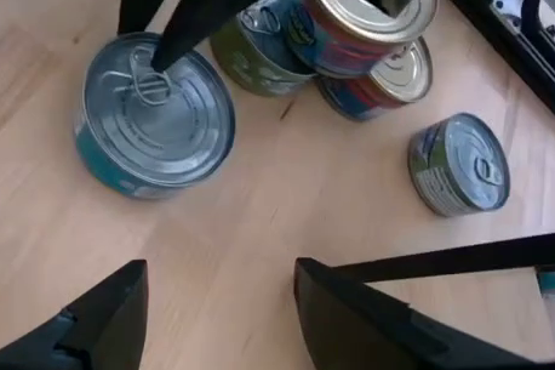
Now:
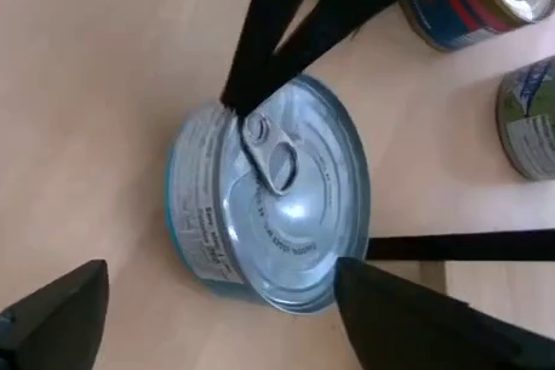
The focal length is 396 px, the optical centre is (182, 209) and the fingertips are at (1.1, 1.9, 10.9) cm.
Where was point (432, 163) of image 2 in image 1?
[357, 206]
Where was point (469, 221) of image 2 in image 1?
[393, 250]
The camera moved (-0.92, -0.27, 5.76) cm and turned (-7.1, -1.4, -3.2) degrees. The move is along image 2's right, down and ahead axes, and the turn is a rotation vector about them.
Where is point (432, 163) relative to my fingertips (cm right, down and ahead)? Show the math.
Same point in image 1: (357, 206)
Lens distortion: small
With the camera's turn undone = (357, 206) rotated by (7.1, 1.4, 3.2) degrees = (371, 167)
Parallax in x = 371 - 432 = -61 px
Pixels from centre = 371 - 182 = 189 px
Depth = (focal length * move right - pixels from centre * move ahead) / parallax = (396 * (-0.92) - 189 * 5.76) / (-61) = (-364.32 - 1088.64) / (-61) = -1452.96 / (-61) = 23.8 cm
Right of the camera ≈ 15.2 cm
Down from the camera ≈ -2.8 cm
From the fingertips = (right, down, depth) - fingertips = (15.2, -2.8, 23.8) - (1.1, 1.9, 10.9) = (14.1, -4.7, 12.9) cm
Would the fingertips close on that exact spot? no
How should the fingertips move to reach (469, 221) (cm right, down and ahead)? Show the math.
Same point in image 1: (393, 250)
Lens distortion: small
With the camera's turn undone = (393, 250) rotated by (7.1, 1.4, 3.2) degrees = (403, 213)
Parallax in x = 403 - 469 = -66 px
Pixels from centre = 403 - 182 = 221 px
Depth = (focal length * move right - pixels from centre * move ahead) / parallax = (396 * (-0.92) - 221 * 5.76) / (-66) = (-364.32 - 1272.96) / (-66) = -1637.28 / (-66) = 24.8 cm
Right of the camera ≈ 18.2 cm
Down from the camera ≈ 0.7 cm
From the fingertips = (right, down, depth) - fingertips = (18.2, 0.7, 24.8) - (1.1, 1.9, 10.9) = (17.1, -1.2, 13.9) cm
Would the fingertips close on that exact spot? no
